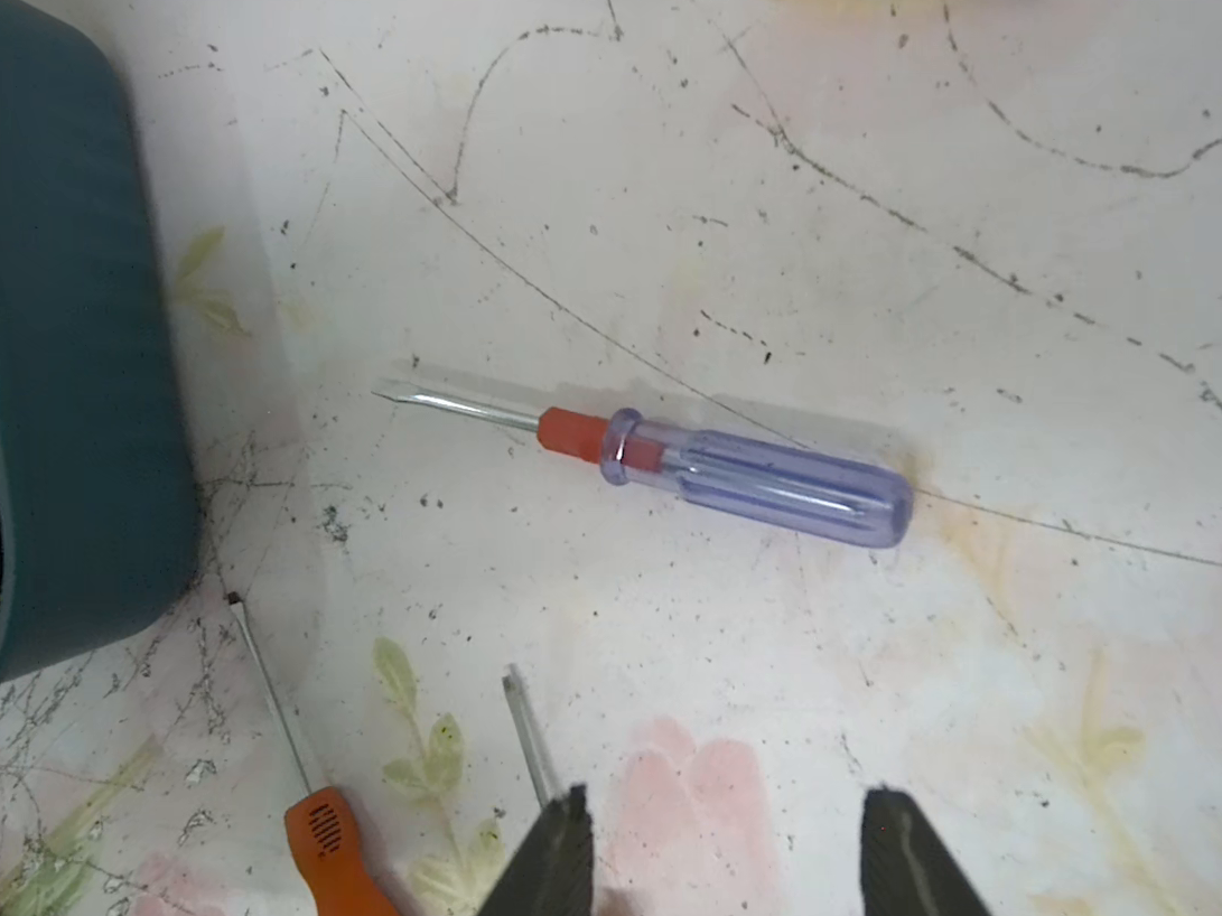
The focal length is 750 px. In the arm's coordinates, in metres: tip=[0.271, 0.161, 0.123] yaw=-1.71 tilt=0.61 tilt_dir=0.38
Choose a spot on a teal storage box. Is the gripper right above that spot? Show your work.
Teal storage box: at (39, 217)
Spot straight below the gripper: (861, 639)
Gap right in the picture ≈ -0.252 m
Gap up in the picture ≈ 0.114 m
Picture right, in the arm's axes = (cos(yaw), sin(yaw)) = (cos(-1.71), sin(-1.71)) = (-0.139, -0.990)
Picture up, in the arm's axes = (-sin(yaw), cos(yaw)) = (0.990, -0.139)
Move = gap right * picture right + gap up * picture up = -0.252 * (-0.139, -0.990) + 0.114 * (0.990, -0.139) = (0.148, 0.234) m
Target = tip + move = (0.271, 0.161) + (0.148, 0.234) = (0.419, 0.395) m
Distance to move = sqrt(0.148^2 + 0.234^2) = 0.277 m
Lined up (within 0.02 m)? 0.277 >= 0.02, so no
